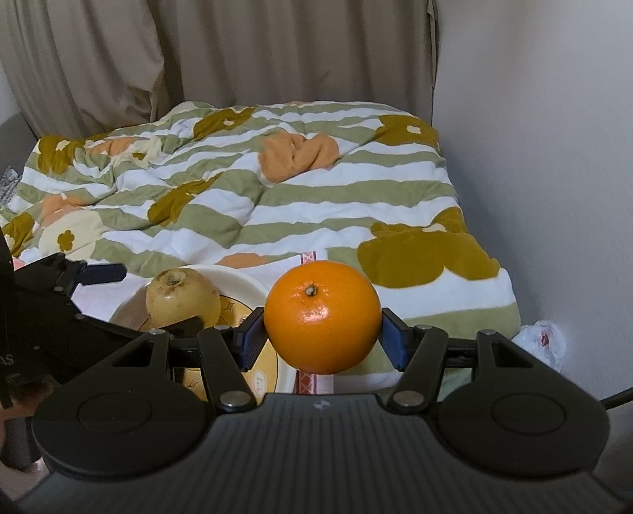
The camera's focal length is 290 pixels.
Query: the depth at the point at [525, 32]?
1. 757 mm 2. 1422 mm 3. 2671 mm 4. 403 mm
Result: 4
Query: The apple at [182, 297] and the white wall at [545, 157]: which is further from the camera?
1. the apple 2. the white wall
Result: 2
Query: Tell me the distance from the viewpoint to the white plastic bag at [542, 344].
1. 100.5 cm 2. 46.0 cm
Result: 2
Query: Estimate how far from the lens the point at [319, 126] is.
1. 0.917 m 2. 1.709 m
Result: 1
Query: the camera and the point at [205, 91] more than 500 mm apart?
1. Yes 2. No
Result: 1
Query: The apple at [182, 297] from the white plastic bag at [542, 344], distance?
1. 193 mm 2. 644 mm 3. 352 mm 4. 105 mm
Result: 2
